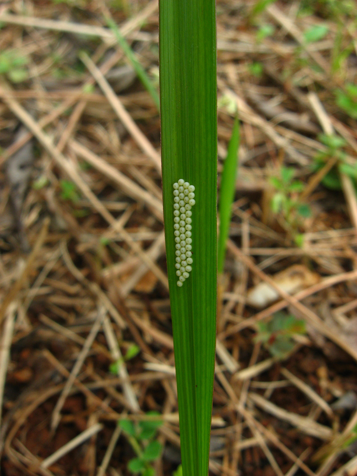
Q: Would you say the point at x=79, y=145 or the point at x=126, y=262 is farther from the camera?
A: The point at x=79, y=145.
Q: Looking at this photo, is the point at x=65, y=238 or the point at x=109, y=102 farther from where the picture was taken?
A: The point at x=109, y=102.
Q: What's the depth to the green weed sprout seen at x=289, y=201?
A: 19.0 cm.
